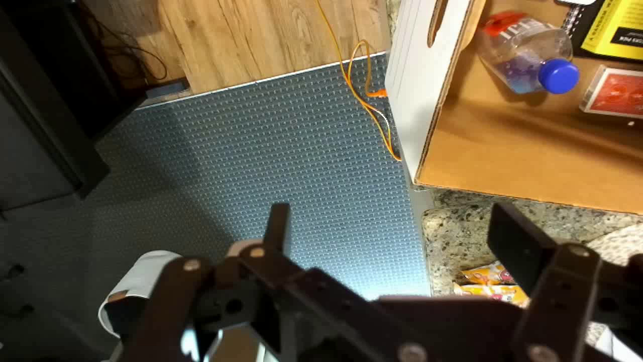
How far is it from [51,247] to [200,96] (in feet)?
3.73

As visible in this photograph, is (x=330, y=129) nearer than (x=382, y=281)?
Yes

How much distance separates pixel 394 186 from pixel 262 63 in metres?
0.69

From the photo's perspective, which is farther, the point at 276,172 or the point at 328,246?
the point at 328,246

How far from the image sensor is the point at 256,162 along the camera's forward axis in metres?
1.46

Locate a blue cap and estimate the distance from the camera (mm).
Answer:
[559, 76], 348 mm

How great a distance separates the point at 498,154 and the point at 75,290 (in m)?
2.21

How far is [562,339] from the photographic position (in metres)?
0.07

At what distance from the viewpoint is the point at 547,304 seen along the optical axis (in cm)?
8.6

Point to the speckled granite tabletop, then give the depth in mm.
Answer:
(454, 239), 531 mm

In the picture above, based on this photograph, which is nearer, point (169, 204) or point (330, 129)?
point (330, 129)

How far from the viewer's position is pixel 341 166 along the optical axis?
1.46 meters

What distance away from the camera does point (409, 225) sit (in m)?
1.61

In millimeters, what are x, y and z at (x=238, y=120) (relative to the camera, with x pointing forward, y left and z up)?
(1372, 317, 229)

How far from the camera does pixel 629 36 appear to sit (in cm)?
45.6

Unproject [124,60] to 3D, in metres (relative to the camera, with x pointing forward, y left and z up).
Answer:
(1.282, 0.692, 0.422)

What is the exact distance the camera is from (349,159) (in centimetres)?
144.5

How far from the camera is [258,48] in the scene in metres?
1.25
